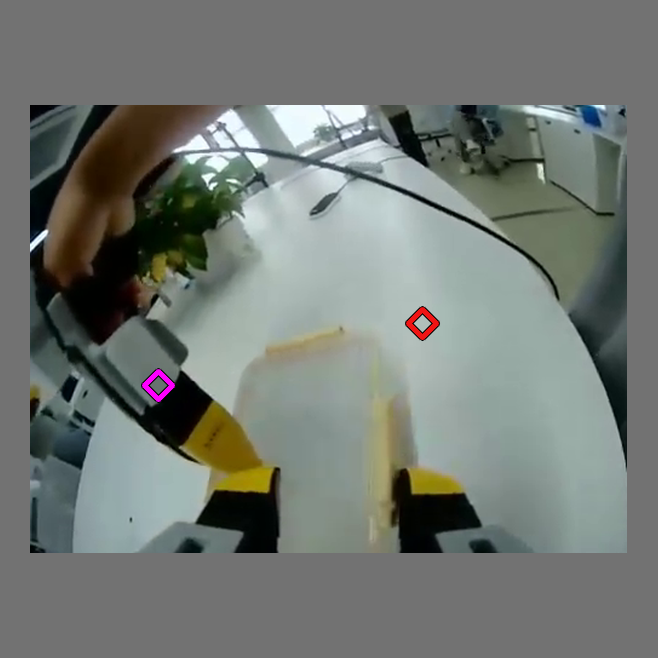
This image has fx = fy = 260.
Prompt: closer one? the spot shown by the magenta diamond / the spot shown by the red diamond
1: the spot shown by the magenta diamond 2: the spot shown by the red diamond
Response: 1

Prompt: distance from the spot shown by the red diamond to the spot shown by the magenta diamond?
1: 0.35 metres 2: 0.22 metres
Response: 2

